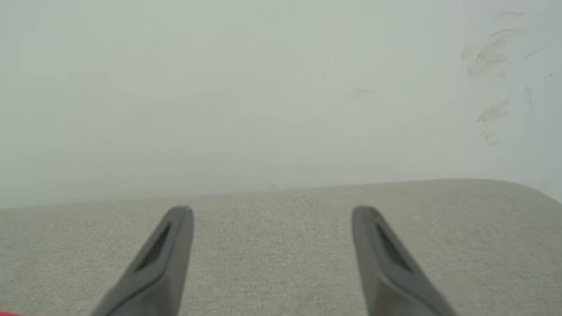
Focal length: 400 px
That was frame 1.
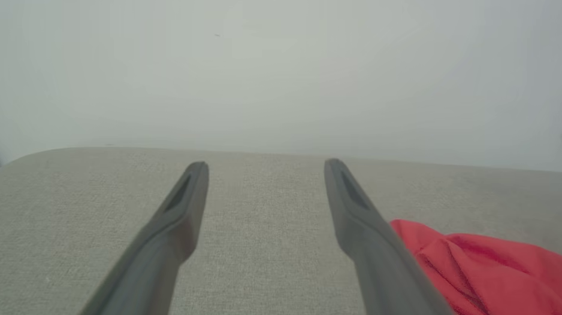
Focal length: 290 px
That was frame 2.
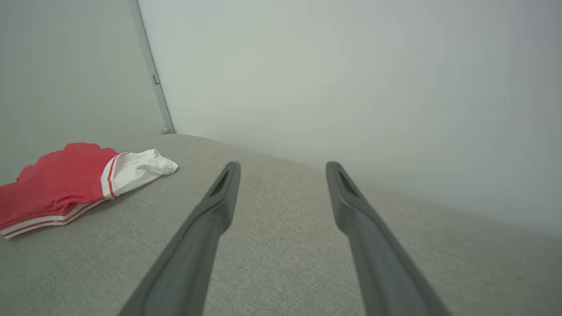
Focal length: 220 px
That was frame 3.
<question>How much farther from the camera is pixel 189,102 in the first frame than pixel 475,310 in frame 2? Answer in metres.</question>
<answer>0.370 meters.</answer>
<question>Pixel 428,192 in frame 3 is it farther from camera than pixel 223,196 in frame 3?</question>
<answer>Yes.</answer>
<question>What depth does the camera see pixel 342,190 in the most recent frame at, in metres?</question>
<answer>0.085 meters.</answer>
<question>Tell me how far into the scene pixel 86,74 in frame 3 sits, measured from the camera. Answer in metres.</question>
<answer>0.658 meters.</answer>
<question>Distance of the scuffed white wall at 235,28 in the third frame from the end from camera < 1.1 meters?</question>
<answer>Yes.</answer>
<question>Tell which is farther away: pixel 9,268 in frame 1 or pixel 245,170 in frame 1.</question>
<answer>Pixel 245,170 in frame 1.</answer>
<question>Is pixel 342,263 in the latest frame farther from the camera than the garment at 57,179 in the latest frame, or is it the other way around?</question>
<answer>The garment at 57,179 in the latest frame.</answer>
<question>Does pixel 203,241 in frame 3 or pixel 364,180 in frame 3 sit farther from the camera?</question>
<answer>Pixel 364,180 in frame 3.</answer>
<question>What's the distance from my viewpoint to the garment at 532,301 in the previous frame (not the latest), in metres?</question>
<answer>0.228 meters.</answer>
